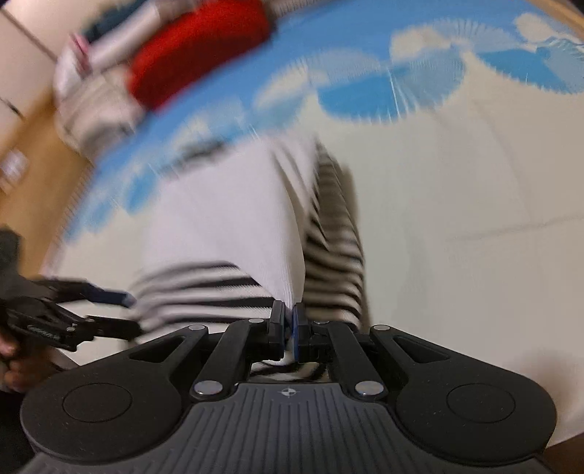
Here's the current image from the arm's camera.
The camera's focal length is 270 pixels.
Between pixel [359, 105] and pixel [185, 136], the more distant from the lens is pixel [185, 136].
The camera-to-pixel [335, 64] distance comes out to 48.1 centimetres.
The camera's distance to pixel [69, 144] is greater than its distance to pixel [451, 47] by 75.0 centimetres.
